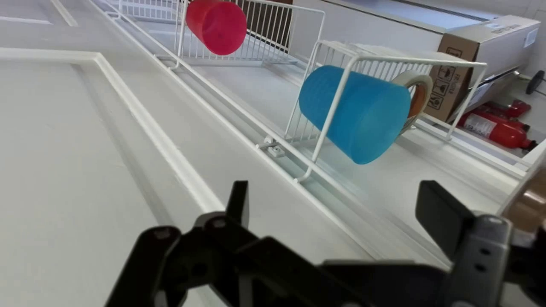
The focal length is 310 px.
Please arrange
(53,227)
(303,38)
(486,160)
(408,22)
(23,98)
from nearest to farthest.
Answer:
(53,227)
(23,98)
(486,160)
(408,22)
(303,38)

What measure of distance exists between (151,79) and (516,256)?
1.436ft

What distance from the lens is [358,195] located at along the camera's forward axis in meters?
0.293

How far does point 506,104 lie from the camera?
54.56 inches

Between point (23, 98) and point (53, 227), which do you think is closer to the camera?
point (53, 227)

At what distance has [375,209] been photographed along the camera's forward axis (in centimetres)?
28.1

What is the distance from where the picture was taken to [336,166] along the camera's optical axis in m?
0.334

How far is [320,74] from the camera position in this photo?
0.300 metres

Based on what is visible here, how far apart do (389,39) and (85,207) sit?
119.9cm

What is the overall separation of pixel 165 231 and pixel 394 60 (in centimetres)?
24.2

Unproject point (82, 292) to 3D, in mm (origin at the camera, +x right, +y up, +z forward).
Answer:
(-104, -74, 169)

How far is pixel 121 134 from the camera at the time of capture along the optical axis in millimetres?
314

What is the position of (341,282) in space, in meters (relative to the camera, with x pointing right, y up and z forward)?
(0.016, -0.031, 0.077)

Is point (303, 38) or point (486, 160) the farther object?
point (303, 38)

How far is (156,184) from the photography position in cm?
25.9

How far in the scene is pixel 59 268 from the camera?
0.586ft

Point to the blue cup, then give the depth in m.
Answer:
[371,117], 0.258 m

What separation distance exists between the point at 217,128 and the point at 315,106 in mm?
113
